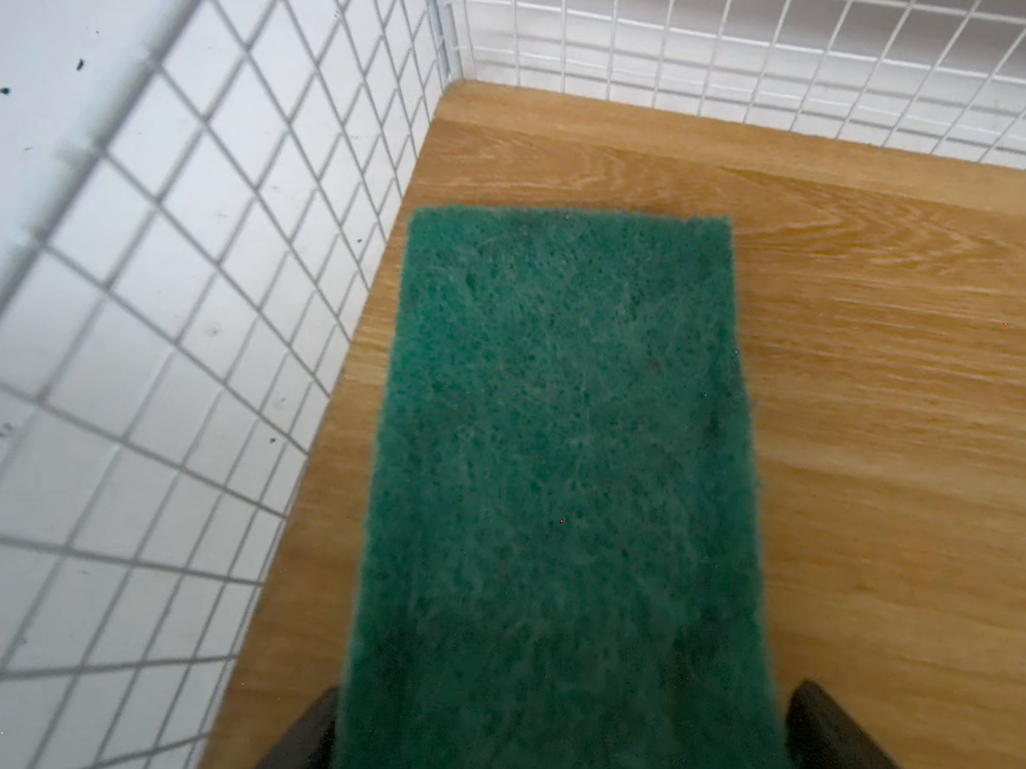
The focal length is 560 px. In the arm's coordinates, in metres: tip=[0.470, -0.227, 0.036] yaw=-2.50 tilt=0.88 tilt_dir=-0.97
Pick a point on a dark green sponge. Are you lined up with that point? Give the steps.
Dark green sponge: at (563, 755)
Where the gripper would land if it went straight down: (563, 712)
Gap right in the picture ≈ -0.001 m
Gap up in the picture ≈ -0.004 m
Picture right, in the arm's axes = (cos(yaw), sin(yaw)) = (cos(-2.50), sin(-2.50)) = (-0.801, -0.598)
Picture up, in the arm's axes = (-sin(yaw), cos(yaw)) = (0.598, -0.801)
Move = gap right × picture right + gap up × picture up = -0.001 × (-0.801, -0.598) + (-0.004) × (0.598, -0.801) = (-0.002, 0.004) m
New position = tip + move = (0.470, -0.227) + (-0.002, 0.004) = (0.468, -0.223) m
Length of the move = √((-0.002)² + 0.004²) = 0.004 m
Lined up (within 0.02 m)? 0.004 < 0.02, so yes
